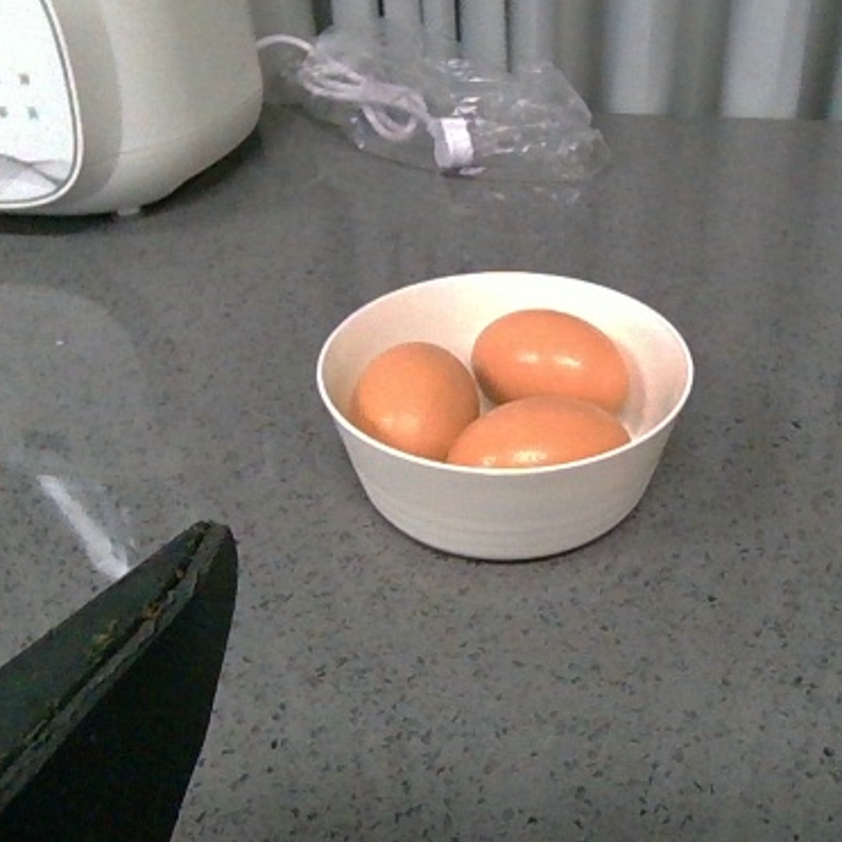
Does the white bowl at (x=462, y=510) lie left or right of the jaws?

left

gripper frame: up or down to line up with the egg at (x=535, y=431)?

down

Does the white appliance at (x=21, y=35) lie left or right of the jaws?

left

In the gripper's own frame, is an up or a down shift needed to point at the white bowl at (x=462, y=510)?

down

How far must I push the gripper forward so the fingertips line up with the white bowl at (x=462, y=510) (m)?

around 0.121 m

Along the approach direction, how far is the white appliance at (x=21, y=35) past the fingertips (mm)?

around 356 mm

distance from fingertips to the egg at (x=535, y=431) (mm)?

around 160 mm

